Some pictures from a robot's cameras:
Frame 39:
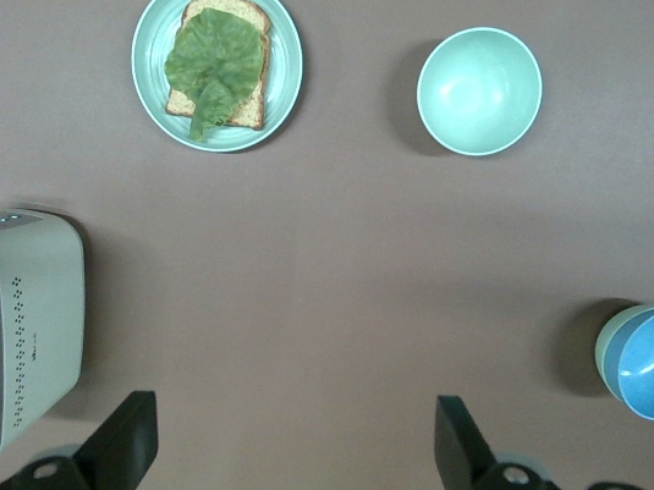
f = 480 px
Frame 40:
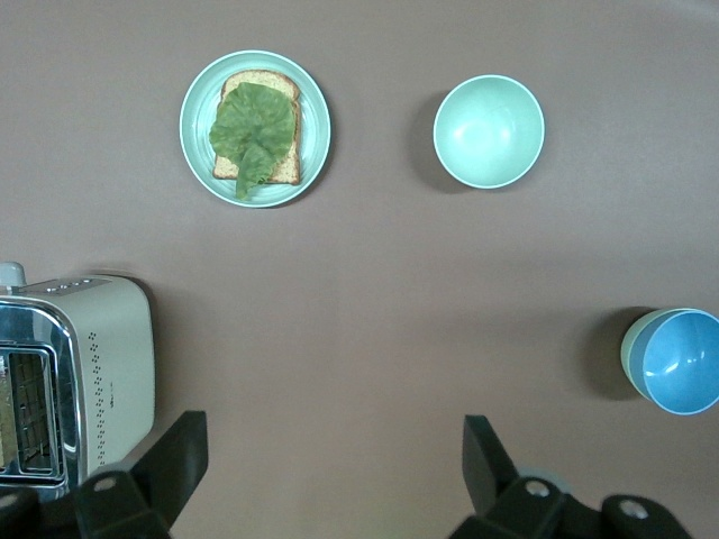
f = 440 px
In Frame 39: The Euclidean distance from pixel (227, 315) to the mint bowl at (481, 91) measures 16.6 inches.
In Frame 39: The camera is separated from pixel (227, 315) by 24.7 inches.
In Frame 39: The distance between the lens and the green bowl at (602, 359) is 22.5 inches.
